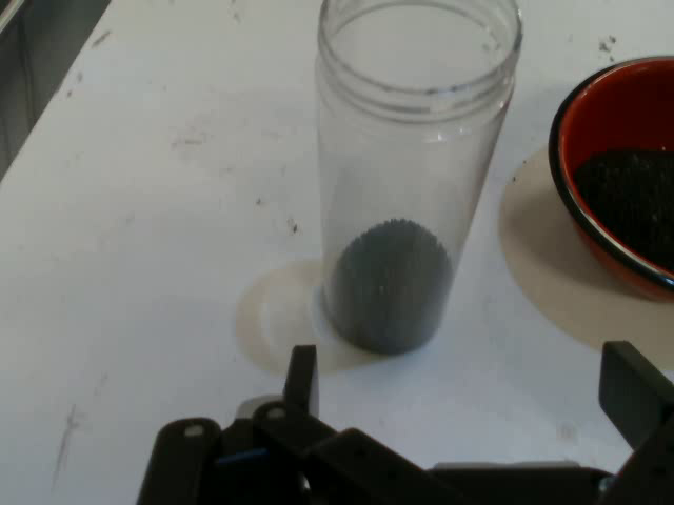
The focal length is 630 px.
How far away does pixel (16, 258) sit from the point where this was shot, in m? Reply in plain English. In camera coordinates, pixel (16, 258) has a depth of 0.367 metres.
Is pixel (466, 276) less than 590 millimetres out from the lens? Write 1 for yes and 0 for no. 1
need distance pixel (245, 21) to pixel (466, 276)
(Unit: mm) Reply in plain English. The 3D distance between pixel (245, 21) and pixel (466, 276) comes to 258 millimetres.
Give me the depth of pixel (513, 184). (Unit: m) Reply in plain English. Pixel (513, 184) is at a depth of 0.386 metres.
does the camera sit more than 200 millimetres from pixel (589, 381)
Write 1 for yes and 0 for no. 1
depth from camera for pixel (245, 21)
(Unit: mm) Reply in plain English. From the lens, pixel (245, 21) is about 471 millimetres away.
